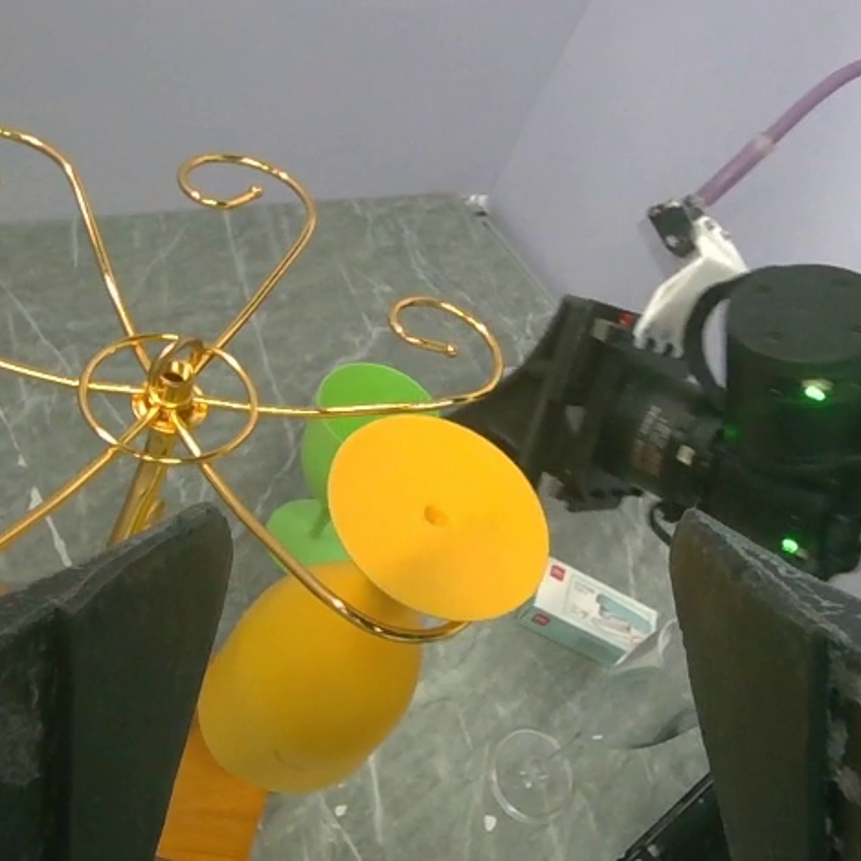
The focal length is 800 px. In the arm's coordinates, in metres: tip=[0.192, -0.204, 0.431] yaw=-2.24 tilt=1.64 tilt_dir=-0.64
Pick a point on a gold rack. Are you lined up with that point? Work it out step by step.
Gold rack: pixel (171, 406)
Going straight down, the gripper lands: below the image
Offset right in the image ≈ -0.060 m
Offset up in the image ≈ 0.094 m
Image right, in the arm's axes = (cos(yaw), sin(yaw)) = (cos(-2.24), sin(-2.24)) = (-0.620, -0.784)
Image up, in the arm's axes = (-sin(yaw), cos(yaw)) = (0.784, -0.620)
Move = offset right × image right + offset up × image up = -0.060 × (-0.620, -0.784) + 0.094 × (0.784, -0.620) = (0.111, -0.011) m
New position = tip + move = (0.192, -0.204) + (0.111, -0.011) = (0.303, -0.215) m
Distance to move = √(0.111² + (-0.011)²) = 0.112 m
Lined up (within 0.02 m)? 0.112 ≥ 0.02, so no
